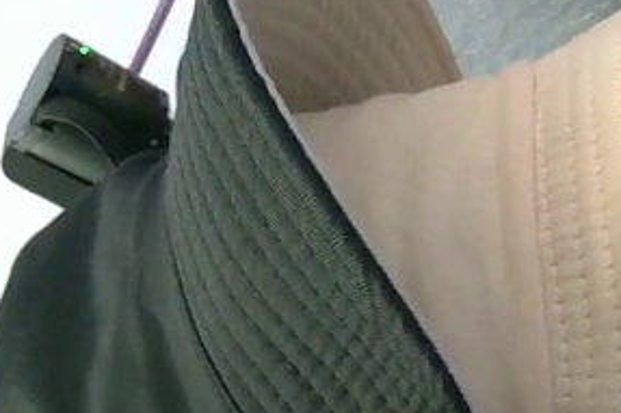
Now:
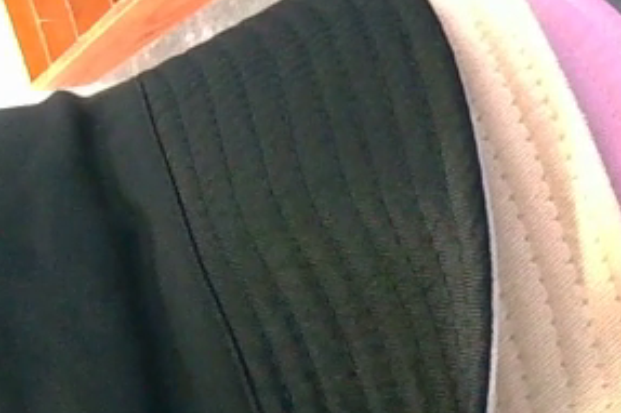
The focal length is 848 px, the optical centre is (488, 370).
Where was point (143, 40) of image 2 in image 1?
out of view
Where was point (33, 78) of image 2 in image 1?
out of view
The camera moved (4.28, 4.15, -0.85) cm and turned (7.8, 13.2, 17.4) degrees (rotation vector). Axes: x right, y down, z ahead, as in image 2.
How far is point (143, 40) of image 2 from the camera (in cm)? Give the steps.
Same point in image 1: out of view, so can't triangulate
Depth by eye ~ 53.4 cm
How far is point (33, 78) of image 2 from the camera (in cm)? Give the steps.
Same point in image 1: out of view, so can't triangulate
Depth by eye ~ 65.4 cm
